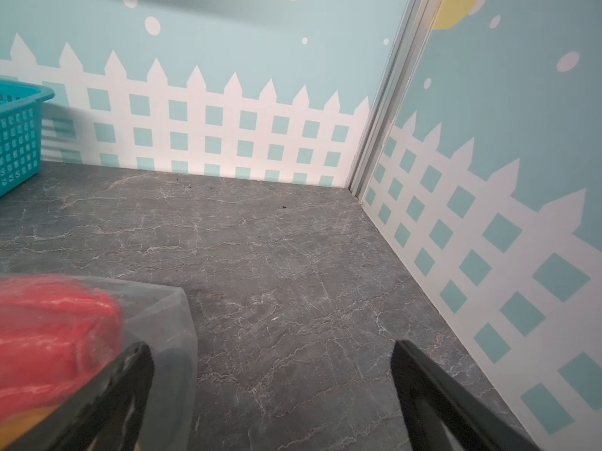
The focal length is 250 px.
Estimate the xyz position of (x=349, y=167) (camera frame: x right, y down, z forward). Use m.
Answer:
(0.099, -0.117, 0.548)

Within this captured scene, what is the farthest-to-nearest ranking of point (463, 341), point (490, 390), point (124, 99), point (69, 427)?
point (124, 99), point (463, 341), point (490, 390), point (69, 427)

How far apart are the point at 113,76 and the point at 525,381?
24.77 inches

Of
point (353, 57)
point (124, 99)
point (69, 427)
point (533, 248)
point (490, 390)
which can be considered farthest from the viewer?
point (353, 57)

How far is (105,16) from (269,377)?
1.558 feet

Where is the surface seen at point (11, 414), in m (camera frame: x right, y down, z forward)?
(-0.120, 0.074, 0.094)

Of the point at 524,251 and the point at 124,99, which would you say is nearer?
the point at 524,251

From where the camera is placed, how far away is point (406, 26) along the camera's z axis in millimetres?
411

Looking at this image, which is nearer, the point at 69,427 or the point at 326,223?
the point at 69,427

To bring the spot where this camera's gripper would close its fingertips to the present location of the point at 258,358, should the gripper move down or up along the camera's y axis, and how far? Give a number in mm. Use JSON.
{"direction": "down", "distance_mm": 59}

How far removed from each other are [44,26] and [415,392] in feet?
1.782

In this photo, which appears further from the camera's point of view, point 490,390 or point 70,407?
point 490,390

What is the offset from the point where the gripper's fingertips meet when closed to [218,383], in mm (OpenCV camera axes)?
(-52, 67, 98)

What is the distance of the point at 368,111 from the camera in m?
0.489

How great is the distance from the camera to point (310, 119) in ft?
1.541

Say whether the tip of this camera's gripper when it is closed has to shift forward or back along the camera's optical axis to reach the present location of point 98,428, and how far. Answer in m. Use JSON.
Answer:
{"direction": "back", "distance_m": 0.031}

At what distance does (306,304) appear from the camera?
0.273 metres

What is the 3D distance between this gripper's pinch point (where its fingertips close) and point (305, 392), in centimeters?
13.7

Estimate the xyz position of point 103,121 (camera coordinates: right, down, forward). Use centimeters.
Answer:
(-33.1, -16.3, 38.1)

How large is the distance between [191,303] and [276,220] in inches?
6.93

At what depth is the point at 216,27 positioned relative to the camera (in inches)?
14.03

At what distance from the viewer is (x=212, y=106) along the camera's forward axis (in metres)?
0.414

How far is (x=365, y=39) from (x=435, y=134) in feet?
0.616

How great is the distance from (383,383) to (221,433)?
0.451 feet

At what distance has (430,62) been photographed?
0.401m

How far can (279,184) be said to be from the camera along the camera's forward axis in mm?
470

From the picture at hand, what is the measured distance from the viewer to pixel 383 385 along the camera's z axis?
0.230 metres
